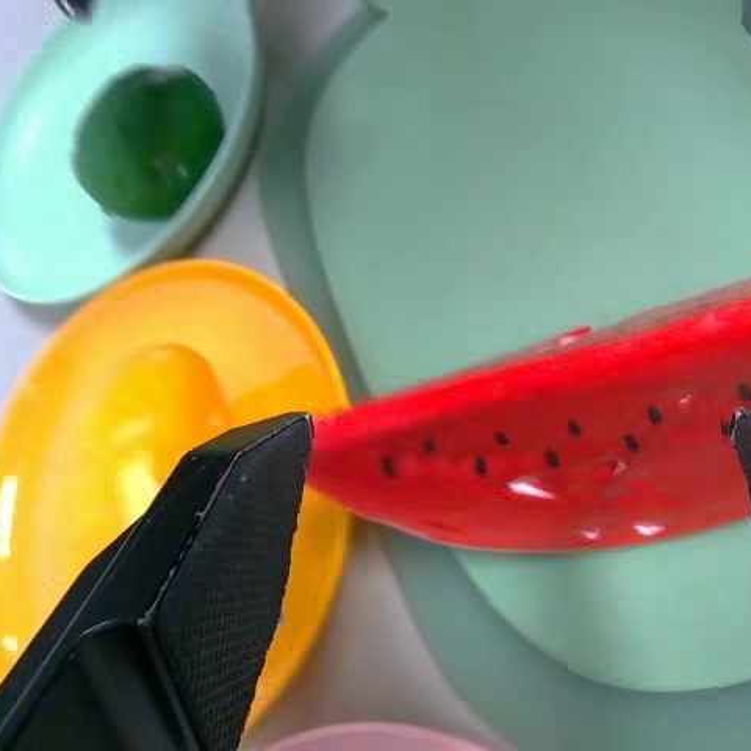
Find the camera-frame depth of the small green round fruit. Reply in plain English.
About 25.6 centimeters.
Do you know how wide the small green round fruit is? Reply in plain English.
Roughly 5.4 centimeters.
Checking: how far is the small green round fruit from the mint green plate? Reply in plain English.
Roughly 10.5 centimeters.
